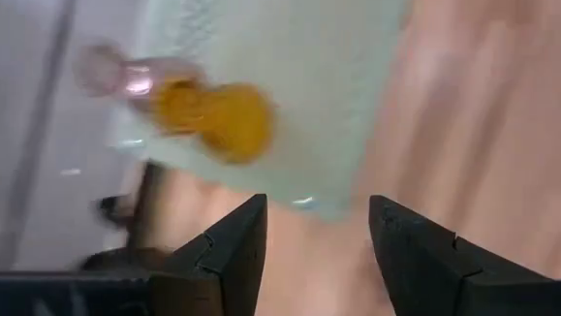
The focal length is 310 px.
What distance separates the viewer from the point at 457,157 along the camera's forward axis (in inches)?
14.13

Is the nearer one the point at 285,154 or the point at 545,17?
the point at 285,154

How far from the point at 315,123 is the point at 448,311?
0.196m

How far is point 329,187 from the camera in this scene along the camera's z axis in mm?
244

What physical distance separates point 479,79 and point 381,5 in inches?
7.65

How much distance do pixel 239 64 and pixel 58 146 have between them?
43.6 centimetres

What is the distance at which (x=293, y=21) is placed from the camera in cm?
25.4

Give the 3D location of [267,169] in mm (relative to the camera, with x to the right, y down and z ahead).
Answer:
(-10, 9, 258)

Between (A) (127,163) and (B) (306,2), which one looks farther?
(A) (127,163)

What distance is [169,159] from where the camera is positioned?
0.920ft

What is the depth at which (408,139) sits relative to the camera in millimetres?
374

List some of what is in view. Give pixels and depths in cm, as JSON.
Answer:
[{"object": "pale pink holder", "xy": [109, 71], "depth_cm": 19.9}, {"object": "amber holder", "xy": [221, 119], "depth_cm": 24.3}]

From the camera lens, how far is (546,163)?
334 millimetres

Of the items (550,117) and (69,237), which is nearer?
(550,117)

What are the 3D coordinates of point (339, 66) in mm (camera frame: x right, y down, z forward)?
(46, -71, 244)

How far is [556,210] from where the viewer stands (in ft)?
1.087

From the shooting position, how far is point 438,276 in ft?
0.210

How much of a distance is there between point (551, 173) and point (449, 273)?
38.2cm
